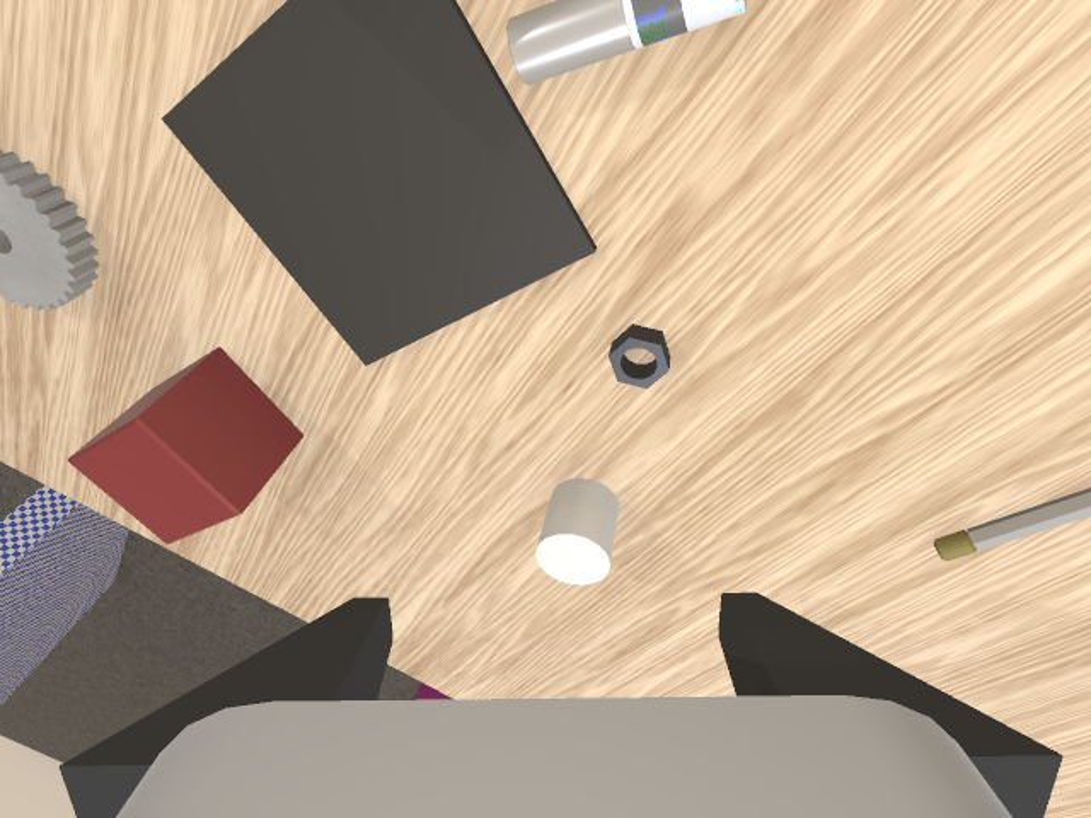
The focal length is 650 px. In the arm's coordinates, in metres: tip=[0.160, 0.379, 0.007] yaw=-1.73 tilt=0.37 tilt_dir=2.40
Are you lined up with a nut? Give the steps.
Nut: at (634, 368)
Going straight down, the gripper lands at: (614, 357)
Error right in the picture ~ 0.006 m
Error up in the picture ~ -0.006 m
Picture right, in the arm's axes = (cos(yaw), sin(yaw)) = (cos(-1.73), sin(-1.73)) = (-0.159, -0.987)
Picture up, in the arm's axes = (-sin(yaw), cos(yaw)) = (0.987, -0.159)
Move = error right * picture right + error up * picture up = 0.006 * (-0.159, -0.987) + (-0.006) * (0.987, -0.159) = (-0.007, -0.005) m
New position = tip + move = (0.160, 0.379) + (-0.007, -0.005) = (0.153, 0.374) m
Length of the move = sqrt((-0.007)**2 + (-0.005)**2) = 0.009 m
Lined up (within 0.02 m)? 0.009 < 0.02, so yes
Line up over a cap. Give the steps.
Cap: at (578, 532)
Going straight down, the gripper lands at: (614, 357)
Error right in the picture ~ -0.008 m
Error up in the picture ~ -0.058 m
Picture right, in the arm's axes = (cos(yaw), sin(yaw)) = (cos(-1.73), sin(-1.73)) = (-0.159, -0.987)
Picture up, in the arm's axes = (-sin(yaw), cos(yaw)) = (0.987, -0.159)
Move = error right * picture right + error up * picture up = -0.008 * (-0.159, -0.987) + (-0.058) * (0.987, -0.159) = (-0.056, 0.017) m
New position = tip + move = (0.160, 0.379) + (-0.056, 0.017) = (0.104, 0.396) m
Length of the move = sqrt((-0.056)**2 + 0.017**2) = 0.059 m
Lined up already (within 0.02 m)? 0.059 >= 0.02, so no
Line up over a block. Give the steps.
Block: at (191, 449)
Going straight down, the gripper lands at: (614, 357)
Error right in the picture ~ -0.133 m
Error up in the picture ~ -0.030 m
Picture right, in the arm's axes = (cos(yaw), sin(yaw)) = (cos(-1.73), sin(-1.73)) = (-0.159, -0.987)
Picture up, in the arm's axes = (-sin(yaw), cos(yaw)) = (0.987, -0.159)
Move = error right * picture right + error up * picture up = -0.133 * (-0.159, -0.987) + (-0.030) * (0.987, -0.159) = (-0.008, 0.136) m
New position = tip + move = (0.160, 0.379) + (-0.008, 0.136) = (0.152, 0.515) m
Length of the move = sqrt((-0.008)**2 + 0.136**2) = 0.136 m
Lined up already (within 0.02 m)? 0.136 >= 0.02, so no
